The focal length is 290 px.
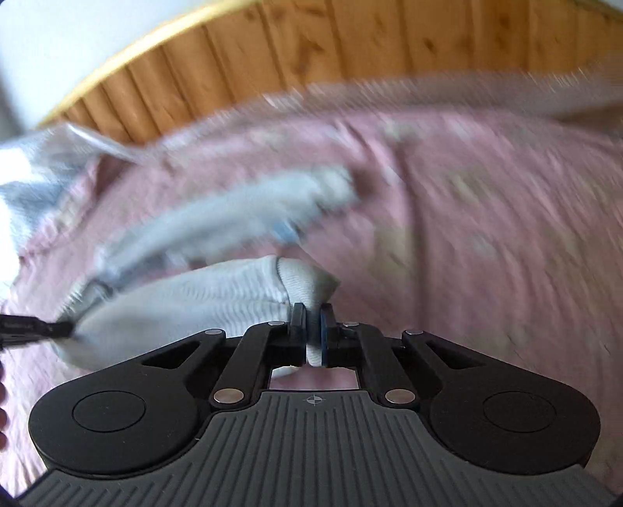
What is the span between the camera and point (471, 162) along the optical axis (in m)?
0.293

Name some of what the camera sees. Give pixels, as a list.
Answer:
- garment (217, 288)

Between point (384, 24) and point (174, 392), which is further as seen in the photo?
point (384, 24)

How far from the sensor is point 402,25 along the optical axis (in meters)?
0.255

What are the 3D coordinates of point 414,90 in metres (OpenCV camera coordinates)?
(0.124, -0.215, 0.316)

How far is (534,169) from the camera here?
0.871ft

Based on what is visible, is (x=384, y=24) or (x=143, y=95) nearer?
(x=384, y=24)

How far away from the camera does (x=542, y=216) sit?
0.745 feet

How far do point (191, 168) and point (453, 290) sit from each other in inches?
16.24

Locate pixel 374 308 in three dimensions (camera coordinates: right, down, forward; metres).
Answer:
(0.043, 0.039, 0.212)

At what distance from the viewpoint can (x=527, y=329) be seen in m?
0.169

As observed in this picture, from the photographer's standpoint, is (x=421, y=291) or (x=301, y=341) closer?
(x=301, y=341)

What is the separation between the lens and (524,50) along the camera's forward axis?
0.723ft

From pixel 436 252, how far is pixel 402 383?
19.0cm

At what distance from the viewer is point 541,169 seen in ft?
0.862

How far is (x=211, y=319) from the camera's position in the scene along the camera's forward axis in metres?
0.168

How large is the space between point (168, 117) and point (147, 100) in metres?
0.056

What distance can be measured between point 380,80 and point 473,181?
0.584 ft
